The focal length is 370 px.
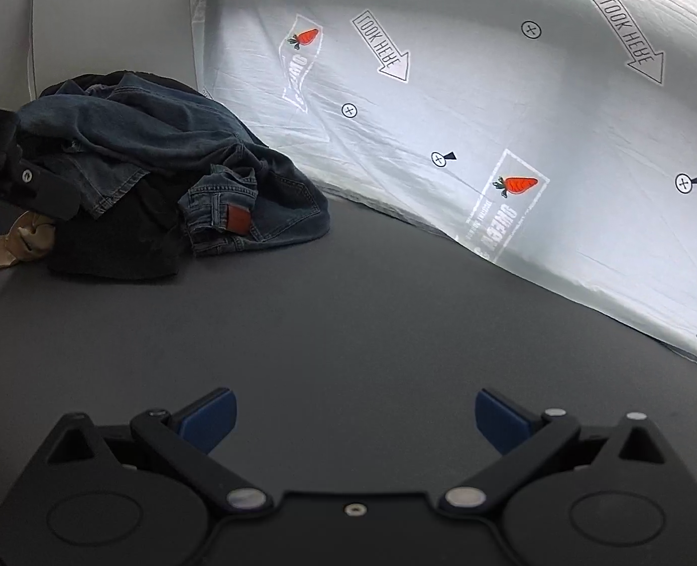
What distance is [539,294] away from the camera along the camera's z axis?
564 millimetres

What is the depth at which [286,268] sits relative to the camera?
54.2cm

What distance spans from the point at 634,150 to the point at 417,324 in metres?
0.400

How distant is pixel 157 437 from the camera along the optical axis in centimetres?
7.3

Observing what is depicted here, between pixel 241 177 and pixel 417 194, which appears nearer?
pixel 241 177

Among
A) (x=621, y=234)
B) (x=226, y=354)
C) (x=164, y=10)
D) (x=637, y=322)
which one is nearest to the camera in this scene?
(x=226, y=354)

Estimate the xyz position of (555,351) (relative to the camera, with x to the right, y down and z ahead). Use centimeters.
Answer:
(29.0, 9.4, 45.9)

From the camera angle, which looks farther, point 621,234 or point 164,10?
point 164,10

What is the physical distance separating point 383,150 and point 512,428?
24.16 inches

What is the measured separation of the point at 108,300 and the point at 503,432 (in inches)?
20.09

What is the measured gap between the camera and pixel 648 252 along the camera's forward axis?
0.436 metres

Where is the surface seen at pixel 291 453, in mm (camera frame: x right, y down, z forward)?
(-53, 155, 313)

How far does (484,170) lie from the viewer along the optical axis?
1.793ft

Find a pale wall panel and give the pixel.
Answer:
(110, 16)

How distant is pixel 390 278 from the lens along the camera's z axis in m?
0.550

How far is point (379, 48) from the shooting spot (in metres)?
0.534

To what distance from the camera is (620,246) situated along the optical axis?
463 mm

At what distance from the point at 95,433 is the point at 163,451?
20mm
